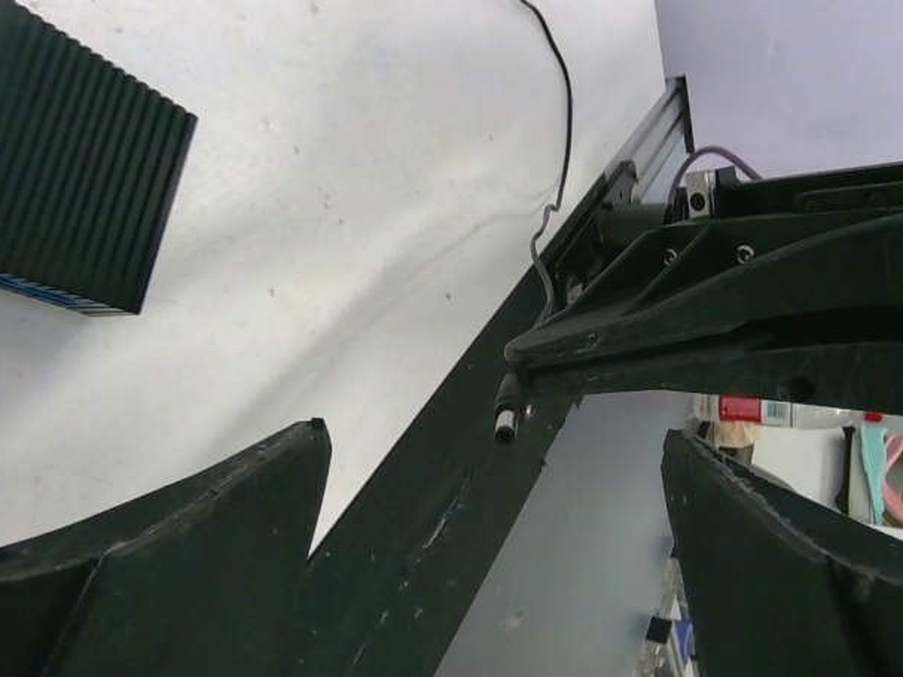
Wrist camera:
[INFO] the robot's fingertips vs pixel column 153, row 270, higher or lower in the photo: lower
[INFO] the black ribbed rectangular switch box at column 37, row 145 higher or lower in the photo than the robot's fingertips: higher
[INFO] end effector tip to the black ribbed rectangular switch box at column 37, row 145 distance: 13.7 cm
